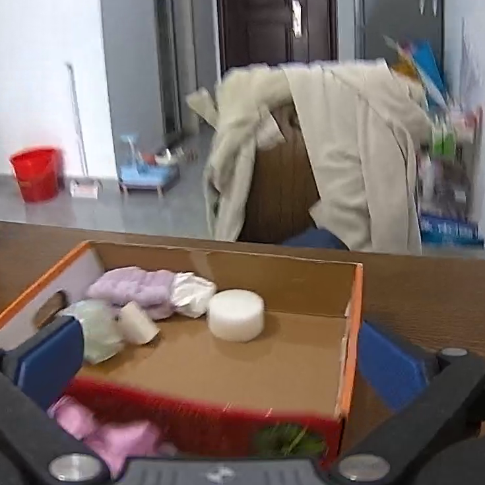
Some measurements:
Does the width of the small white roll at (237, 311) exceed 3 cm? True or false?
true
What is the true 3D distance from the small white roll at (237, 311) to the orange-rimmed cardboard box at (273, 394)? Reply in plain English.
The 3D distance between the small white roll at (237, 311) and the orange-rimmed cardboard box at (273, 394) comes to 10.3 cm.
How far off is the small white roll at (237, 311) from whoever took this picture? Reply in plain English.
The range from the camera to the small white roll at (237, 311) is 48.5 cm.
